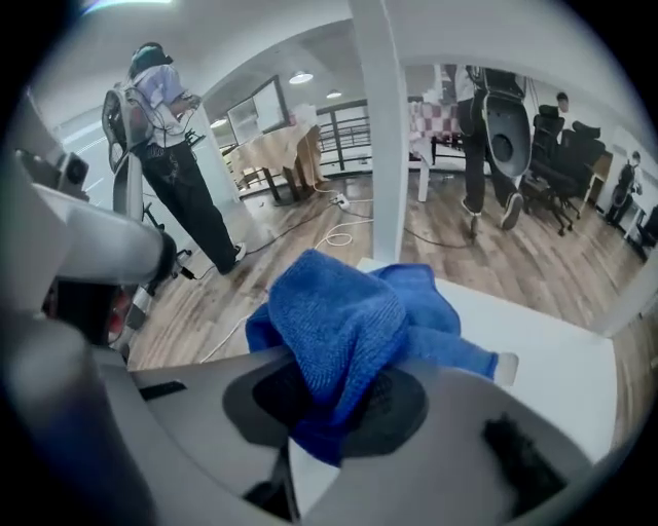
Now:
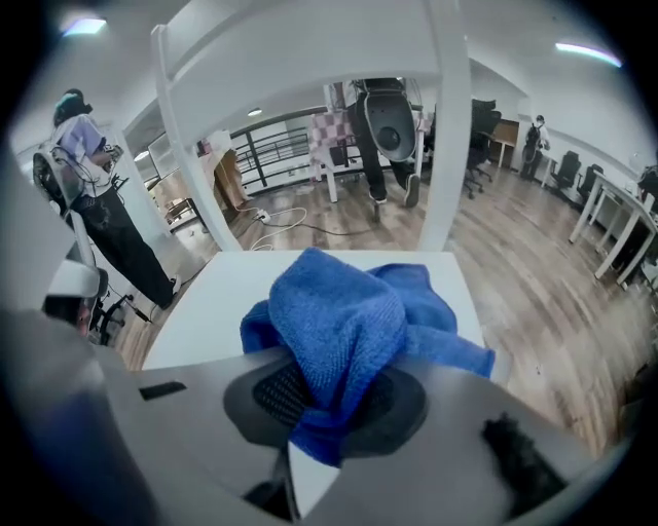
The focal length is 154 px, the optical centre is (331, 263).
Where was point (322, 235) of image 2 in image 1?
[410, 238]
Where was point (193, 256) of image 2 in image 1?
[261, 228]
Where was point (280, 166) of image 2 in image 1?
[360, 152]
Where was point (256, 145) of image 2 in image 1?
[340, 126]
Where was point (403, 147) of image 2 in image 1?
[516, 161]
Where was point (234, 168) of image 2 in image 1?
[315, 146]
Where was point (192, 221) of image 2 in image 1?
[264, 192]
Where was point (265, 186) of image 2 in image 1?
[343, 170]
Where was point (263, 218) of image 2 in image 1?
[342, 203]
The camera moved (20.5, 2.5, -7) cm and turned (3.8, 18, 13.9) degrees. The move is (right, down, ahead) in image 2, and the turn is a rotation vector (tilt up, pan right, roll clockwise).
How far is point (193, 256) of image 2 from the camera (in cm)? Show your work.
Same point in image 1: (261, 228)
Lens distortion: too large to triangulate
Depth ≈ 119.8 cm
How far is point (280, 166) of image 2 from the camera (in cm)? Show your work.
Same point in image 1: (360, 152)
Lens distortion: too large to triangulate
Depth ≈ 209.5 cm
